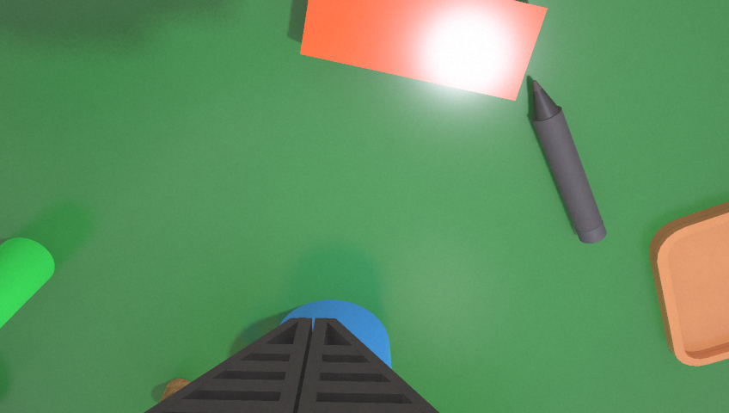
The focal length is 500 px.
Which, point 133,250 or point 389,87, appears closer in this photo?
point 389,87

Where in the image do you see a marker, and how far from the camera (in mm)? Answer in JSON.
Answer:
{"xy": [566, 167], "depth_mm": 306}

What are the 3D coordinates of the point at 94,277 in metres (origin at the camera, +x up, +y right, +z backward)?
(-0.051, -0.194, -0.360)

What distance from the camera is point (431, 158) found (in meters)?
0.322

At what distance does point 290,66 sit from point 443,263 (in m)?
0.170

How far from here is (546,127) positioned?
296 millimetres

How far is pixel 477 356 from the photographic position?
39.4 cm

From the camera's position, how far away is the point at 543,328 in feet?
1.254

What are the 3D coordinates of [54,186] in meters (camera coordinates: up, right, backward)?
(0.013, -0.204, -0.329)

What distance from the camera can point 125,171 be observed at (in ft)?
1.064

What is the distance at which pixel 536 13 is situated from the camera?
25.5 centimetres

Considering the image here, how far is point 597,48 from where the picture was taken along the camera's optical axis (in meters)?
0.292

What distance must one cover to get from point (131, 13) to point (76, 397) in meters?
0.314

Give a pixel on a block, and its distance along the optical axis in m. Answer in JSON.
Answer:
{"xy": [429, 40], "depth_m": 0.261}

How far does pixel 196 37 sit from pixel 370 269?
18.8 cm

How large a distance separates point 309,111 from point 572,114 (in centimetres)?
16.3

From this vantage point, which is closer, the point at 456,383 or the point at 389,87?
the point at 389,87

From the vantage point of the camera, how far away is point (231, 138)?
31.5cm

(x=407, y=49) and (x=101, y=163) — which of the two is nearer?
(x=407, y=49)
